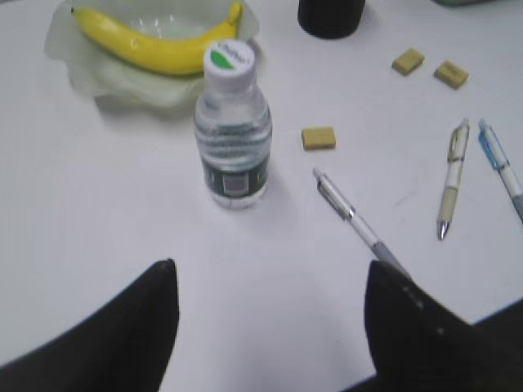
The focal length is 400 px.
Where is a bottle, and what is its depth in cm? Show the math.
Location: (233, 122)
Endpoints: (195, 124), (271, 124)
Apparent size = 271 − 195 = 76 px
Physical size ≈ 5.5 cm
Depth = focal length × physical size ÷ apparent size = 400 × 5.5 ÷ 76 = 28.9 cm
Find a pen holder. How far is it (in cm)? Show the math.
Location: (331, 20)
Endpoints: (297, 19), (359, 19)
Apparent size = 359 − 297 = 62 px
Physical size ≈ 7.4 cm
Depth = focal length × physical size ÷ apparent size = 400 × 7.4 ÷ 62 = 47.7 cm
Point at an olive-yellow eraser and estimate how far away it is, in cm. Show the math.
Location: (316, 138)
Endpoints: (302, 139), (334, 137)
Apparent size = √((334 − 302)² + (139 − 137)²) = 32 px
Physical size ≈ 3.2 cm
Depth = focal length × physical size ÷ apparent size = 400 × 3.2 ÷ 32 = 40.0 cm
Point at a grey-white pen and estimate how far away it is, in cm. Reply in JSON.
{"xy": [328, 188], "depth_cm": 38.5}
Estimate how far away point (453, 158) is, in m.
0.407
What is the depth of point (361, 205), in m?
0.383
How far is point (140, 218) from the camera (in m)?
0.370
